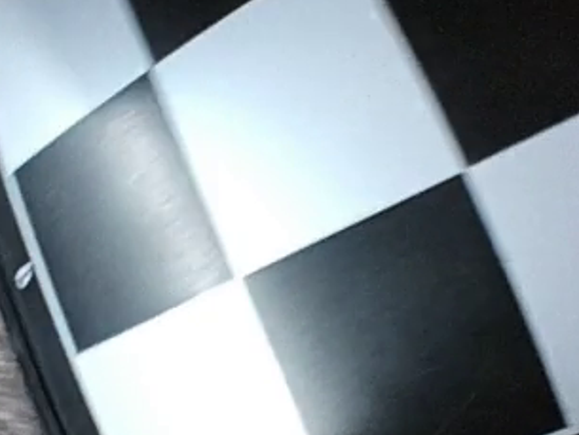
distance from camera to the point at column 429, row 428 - 83 millimeters
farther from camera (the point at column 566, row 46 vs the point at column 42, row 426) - the point at column 42, row 426
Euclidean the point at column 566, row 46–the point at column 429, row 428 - 53 millimeters
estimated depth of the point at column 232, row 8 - 92 millimeters
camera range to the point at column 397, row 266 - 85 millimeters
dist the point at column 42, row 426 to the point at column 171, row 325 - 43 millimeters
